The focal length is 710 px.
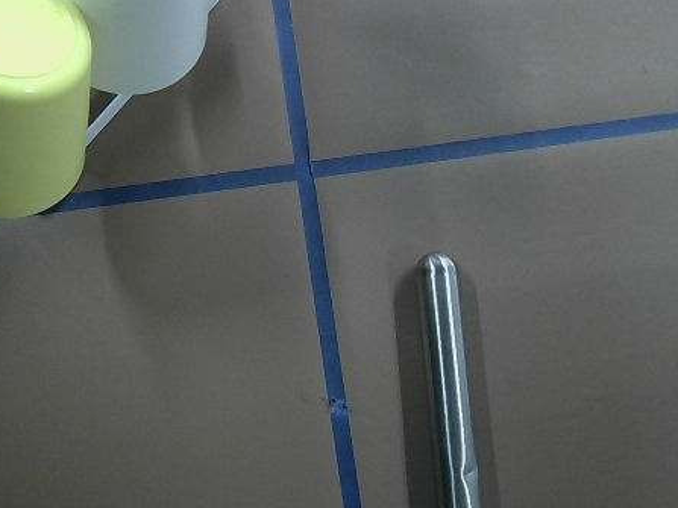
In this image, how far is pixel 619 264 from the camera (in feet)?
1.358

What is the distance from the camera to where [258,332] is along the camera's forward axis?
0.392 metres

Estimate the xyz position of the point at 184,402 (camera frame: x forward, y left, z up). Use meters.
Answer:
(0.386, 0.086, -0.082)

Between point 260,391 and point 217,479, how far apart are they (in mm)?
53

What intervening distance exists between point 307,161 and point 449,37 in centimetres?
10.9

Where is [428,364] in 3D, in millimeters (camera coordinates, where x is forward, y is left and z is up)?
(391, -49, -61)

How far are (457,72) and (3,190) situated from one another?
0.254m

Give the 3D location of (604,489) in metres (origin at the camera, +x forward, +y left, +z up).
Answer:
(0.409, -0.149, -0.132)

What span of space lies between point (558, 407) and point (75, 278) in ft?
0.920

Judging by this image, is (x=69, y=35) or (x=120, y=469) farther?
(x=120, y=469)

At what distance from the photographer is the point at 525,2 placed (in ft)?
1.358

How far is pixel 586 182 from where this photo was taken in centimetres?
41.4

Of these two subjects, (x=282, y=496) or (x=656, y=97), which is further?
(x=656, y=97)

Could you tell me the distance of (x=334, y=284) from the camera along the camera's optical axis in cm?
39.7

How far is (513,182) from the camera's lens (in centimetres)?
40.9

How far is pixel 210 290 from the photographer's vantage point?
39.0cm

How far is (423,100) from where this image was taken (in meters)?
0.406

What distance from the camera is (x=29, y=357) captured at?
37.8 cm

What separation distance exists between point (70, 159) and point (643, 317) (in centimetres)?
32.1

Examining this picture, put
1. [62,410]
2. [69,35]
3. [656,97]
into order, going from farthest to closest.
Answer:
1. [656,97]
2. [62,410]
3. [69,35]

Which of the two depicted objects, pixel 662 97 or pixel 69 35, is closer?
pixel 69 35

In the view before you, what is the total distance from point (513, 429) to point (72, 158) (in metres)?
0.277

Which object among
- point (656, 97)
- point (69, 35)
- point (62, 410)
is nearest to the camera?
point (69, 35)
